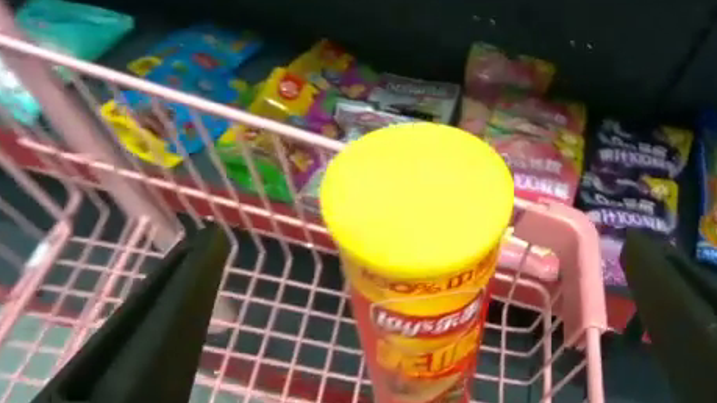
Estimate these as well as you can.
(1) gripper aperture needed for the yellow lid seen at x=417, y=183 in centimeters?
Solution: 6.9 centimeters
